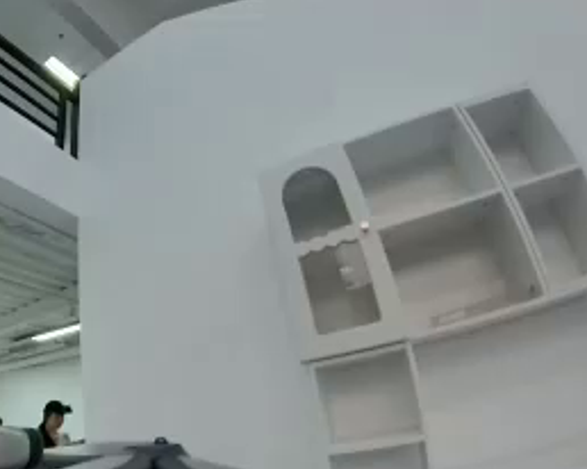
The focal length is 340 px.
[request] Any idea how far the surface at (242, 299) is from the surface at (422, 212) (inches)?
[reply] 28.3 in
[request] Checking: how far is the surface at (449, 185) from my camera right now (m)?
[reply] 1.334 m
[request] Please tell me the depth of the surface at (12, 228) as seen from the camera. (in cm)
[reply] 182.5 cm
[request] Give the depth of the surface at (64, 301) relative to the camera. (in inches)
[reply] 115.8 in
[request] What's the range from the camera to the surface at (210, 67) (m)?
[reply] 1.926 m
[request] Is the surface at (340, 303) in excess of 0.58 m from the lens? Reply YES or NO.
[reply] YES
